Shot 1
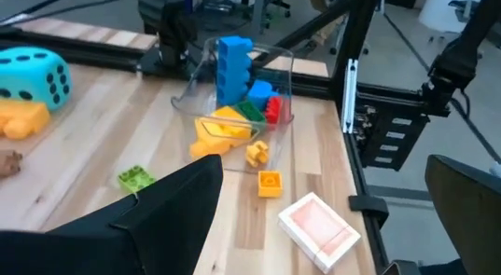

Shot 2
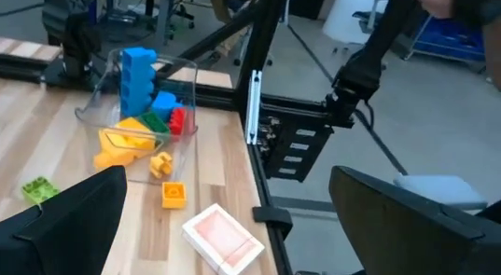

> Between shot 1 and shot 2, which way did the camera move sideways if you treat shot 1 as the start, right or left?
right
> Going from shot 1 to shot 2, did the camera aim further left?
no
